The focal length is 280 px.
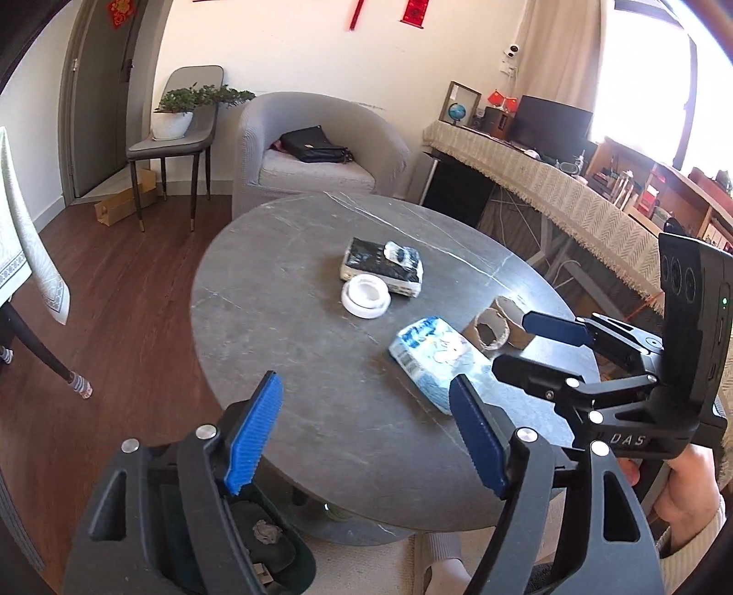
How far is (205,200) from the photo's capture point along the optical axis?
1.416m

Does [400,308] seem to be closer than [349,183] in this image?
Yes

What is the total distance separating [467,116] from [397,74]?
1.773 ft

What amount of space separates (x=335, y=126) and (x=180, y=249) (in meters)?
0.986

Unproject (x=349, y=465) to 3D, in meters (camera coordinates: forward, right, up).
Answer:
(0.139, -0.008, -0.091)

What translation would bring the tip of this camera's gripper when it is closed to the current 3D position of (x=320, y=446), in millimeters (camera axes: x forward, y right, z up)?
(14, -24, -46)

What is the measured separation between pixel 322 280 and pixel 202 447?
20.4cm

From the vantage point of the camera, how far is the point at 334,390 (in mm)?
176

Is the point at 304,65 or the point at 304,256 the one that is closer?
the point at 304,256

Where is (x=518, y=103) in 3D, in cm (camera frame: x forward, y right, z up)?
(127.0, 100.1, 129.4)

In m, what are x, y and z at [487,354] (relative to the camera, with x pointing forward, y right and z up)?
(0.233, 0.110, -0.045)

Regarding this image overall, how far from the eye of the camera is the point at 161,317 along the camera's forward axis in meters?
0.760

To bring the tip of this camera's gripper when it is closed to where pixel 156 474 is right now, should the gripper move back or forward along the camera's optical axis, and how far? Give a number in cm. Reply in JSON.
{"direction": "back", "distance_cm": 7.5}

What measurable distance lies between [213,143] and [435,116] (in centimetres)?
137.0

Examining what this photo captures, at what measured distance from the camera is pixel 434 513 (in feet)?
0.407

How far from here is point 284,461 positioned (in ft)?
0.432

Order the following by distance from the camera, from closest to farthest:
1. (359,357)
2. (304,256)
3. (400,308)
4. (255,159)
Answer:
(359,357), (400,308), (304,256), (255,159)

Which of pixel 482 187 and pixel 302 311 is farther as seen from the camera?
pixel 482 187

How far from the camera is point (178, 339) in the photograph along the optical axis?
72.6 cm

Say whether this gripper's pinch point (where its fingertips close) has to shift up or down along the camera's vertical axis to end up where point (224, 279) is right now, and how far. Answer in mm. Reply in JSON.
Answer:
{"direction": "up", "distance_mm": 56}

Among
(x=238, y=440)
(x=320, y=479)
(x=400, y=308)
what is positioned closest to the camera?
(x=238, y=440)

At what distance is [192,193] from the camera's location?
1.053 m

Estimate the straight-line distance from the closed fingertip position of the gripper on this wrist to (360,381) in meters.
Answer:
0.058

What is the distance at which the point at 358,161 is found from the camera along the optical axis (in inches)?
48.84

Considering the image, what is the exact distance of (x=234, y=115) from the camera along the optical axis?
1180 millimetres

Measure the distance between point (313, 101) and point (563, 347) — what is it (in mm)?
1546

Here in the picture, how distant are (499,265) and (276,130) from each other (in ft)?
4.177
